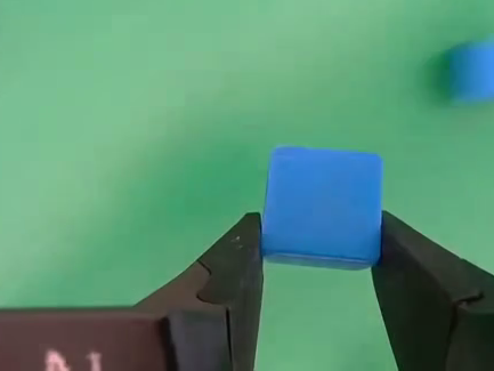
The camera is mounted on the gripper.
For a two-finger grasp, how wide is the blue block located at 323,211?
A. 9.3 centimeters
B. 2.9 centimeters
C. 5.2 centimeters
B. 2.9 centimeters

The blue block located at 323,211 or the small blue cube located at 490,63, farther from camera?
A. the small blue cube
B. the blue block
A. the small blue cube

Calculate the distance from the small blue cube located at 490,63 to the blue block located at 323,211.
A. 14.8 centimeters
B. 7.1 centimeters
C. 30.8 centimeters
A. 14.8 centimeters

